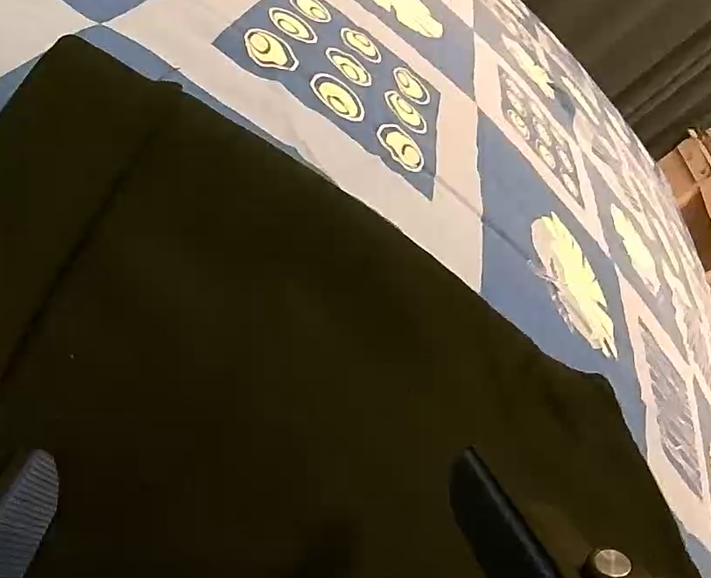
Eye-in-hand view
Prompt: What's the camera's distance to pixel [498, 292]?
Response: 310 millimetres.

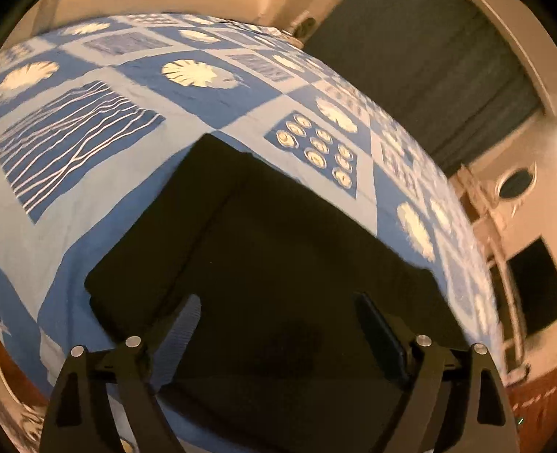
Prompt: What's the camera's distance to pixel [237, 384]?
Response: 101 millimetres.

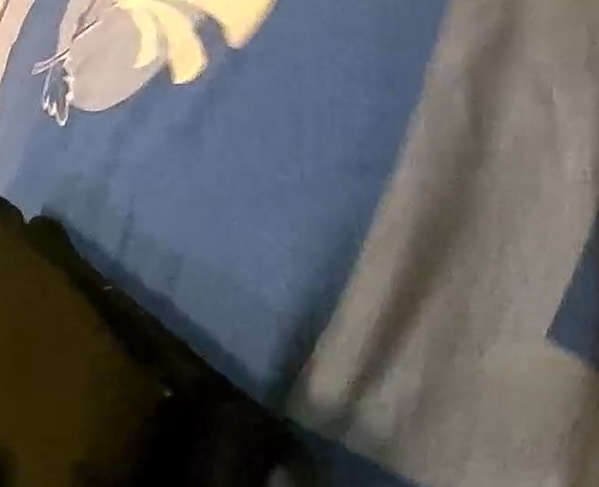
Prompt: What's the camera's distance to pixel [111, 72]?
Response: 196 millimetres.

